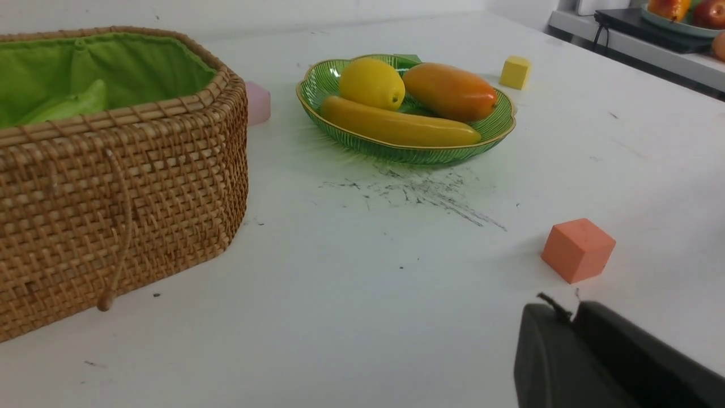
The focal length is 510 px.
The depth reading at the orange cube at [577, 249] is 399 millimeters.
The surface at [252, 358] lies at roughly 318 millimeters from the camera.
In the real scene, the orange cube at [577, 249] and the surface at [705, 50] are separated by 967 millimeters, point to point.
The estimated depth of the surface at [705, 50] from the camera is 1094 millimeters.
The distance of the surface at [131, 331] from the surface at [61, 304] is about 44 millimeters.
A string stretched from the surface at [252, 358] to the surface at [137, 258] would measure 103 millimeters.
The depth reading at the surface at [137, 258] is 339 millimeters.
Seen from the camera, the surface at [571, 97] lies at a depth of 761 millimeters.
